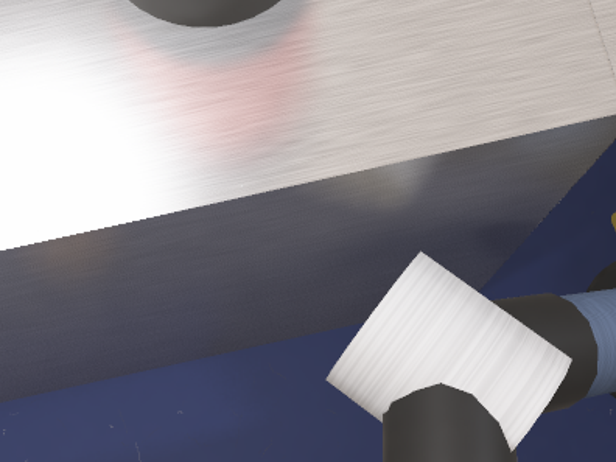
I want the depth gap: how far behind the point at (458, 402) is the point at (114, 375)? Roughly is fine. 279 mm
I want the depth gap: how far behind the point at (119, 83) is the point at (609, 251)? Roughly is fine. 369 mm
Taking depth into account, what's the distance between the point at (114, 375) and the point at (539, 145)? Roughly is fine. 396 mm
